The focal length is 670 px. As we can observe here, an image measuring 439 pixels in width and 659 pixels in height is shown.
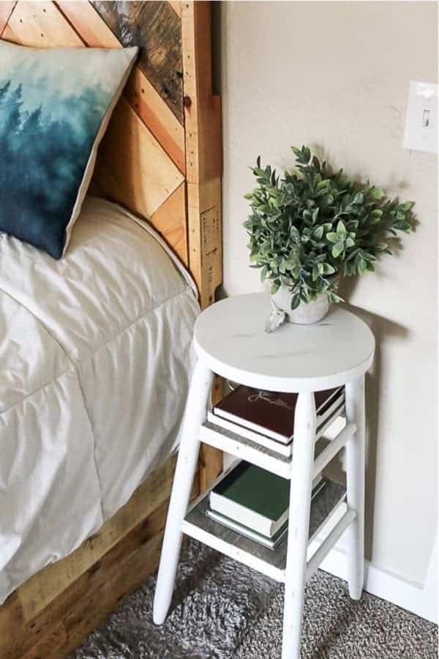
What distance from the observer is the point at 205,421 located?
119 cm

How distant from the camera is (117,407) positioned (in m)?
1.17

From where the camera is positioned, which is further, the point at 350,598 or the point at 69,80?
the point at 350,598

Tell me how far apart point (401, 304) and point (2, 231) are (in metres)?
0.73

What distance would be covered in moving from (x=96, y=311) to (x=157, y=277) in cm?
17

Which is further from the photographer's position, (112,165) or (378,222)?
(112,165)

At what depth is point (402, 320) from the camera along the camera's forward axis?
47.4 inches

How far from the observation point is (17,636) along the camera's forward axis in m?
1.17

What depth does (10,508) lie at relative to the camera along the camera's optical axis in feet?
3.29

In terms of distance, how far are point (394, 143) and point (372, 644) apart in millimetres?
980

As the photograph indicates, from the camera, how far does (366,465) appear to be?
137cm

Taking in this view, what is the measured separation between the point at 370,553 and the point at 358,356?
0.60m

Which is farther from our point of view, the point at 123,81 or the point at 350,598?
the point at 350,598

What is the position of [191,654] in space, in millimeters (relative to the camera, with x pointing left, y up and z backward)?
(56, -647, -1336)

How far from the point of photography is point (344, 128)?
1130 mm

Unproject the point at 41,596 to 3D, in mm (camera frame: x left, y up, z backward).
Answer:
(316, -473, -1190)

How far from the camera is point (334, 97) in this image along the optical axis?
1.12 m

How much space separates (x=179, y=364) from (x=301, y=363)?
33cm

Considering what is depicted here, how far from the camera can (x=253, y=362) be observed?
3.46 feet

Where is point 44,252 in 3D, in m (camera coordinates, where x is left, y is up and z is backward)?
(0.31, 0.14, -1.19)

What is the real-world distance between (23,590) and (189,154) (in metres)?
0.82
